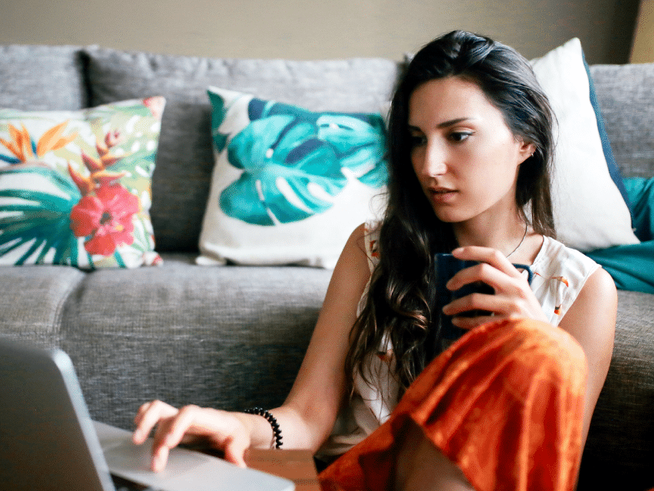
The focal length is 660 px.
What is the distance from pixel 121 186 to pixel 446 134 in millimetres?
924

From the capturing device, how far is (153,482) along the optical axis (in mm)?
537

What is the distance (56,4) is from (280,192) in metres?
1.31

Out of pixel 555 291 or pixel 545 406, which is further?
pixel 555 291

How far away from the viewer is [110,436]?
2.03 feet

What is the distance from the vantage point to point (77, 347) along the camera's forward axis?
116 cm

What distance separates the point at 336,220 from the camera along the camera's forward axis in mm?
1646

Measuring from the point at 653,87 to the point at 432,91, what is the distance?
0.94 meters

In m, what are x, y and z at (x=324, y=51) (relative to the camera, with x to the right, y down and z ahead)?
(-0.01, -0.73, 2.48)

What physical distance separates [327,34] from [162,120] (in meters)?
0.91

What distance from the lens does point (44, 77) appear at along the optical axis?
71.9 inches

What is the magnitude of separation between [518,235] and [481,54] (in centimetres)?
31

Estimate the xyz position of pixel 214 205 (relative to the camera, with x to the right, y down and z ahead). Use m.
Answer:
(-0.29, -0.10, 1.68)

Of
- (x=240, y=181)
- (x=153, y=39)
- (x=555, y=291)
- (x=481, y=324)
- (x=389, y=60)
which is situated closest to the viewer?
(x=481, y=324)

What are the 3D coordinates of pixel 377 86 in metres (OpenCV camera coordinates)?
(0.15, -0.47, 1.95)

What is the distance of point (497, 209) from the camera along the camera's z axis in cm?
115

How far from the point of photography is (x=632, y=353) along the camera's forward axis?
3.59ft

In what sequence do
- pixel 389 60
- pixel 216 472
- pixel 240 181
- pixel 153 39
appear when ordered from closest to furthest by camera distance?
1. pixel 216 472
2. pixel 240 181
3. pixel 389 60
4. pixel 153 39

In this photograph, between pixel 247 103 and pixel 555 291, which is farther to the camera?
pixel 247 103

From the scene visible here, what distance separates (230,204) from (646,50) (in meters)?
1.57

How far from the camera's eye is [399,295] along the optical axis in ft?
3.51

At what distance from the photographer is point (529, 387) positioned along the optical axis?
0.63 metres

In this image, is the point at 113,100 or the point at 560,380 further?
the point at 113,100
